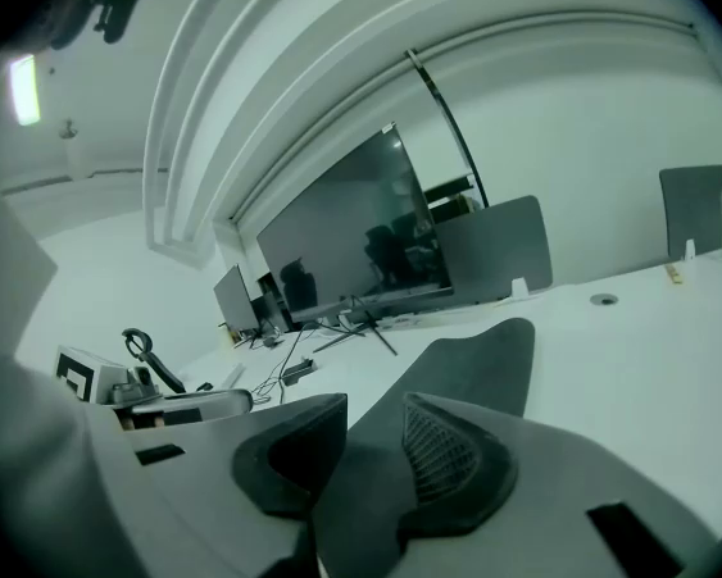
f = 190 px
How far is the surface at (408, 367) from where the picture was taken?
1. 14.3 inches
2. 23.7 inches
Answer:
1
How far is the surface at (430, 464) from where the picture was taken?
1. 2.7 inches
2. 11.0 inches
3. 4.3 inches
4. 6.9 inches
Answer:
1
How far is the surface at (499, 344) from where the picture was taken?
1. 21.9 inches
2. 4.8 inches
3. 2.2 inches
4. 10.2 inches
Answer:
4
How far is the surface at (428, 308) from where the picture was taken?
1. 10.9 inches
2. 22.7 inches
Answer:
2
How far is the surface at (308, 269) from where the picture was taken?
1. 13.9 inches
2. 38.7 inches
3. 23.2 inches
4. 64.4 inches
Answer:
3
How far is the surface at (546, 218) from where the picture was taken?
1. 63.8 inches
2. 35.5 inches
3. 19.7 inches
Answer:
3
